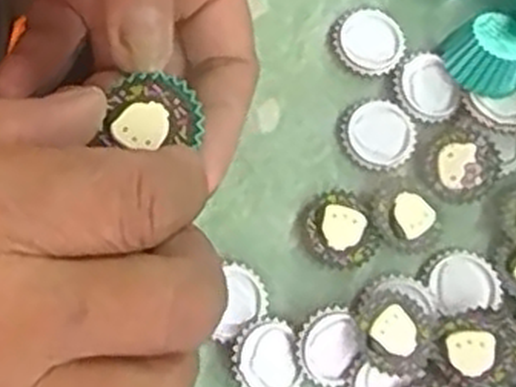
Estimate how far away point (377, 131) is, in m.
0.324
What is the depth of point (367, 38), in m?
0.336
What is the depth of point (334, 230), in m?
0.312
